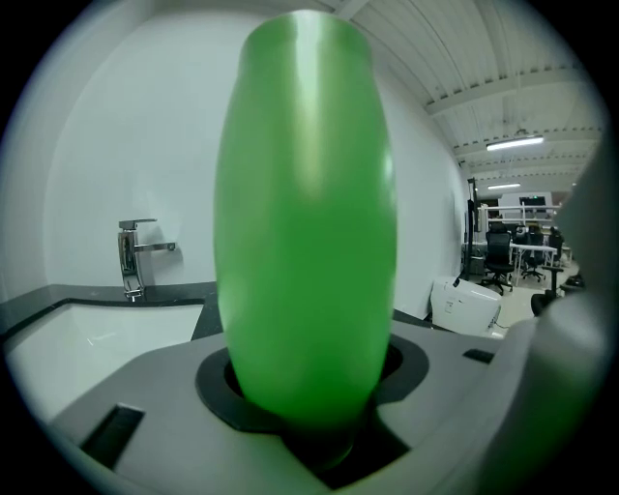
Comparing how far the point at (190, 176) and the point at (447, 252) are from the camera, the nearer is the point at (190, 176).
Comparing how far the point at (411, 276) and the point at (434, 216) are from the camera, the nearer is the point at (411, 276).
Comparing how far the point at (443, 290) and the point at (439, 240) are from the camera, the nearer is the point at (443, 290).
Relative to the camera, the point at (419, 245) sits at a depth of thirty-seven inches.
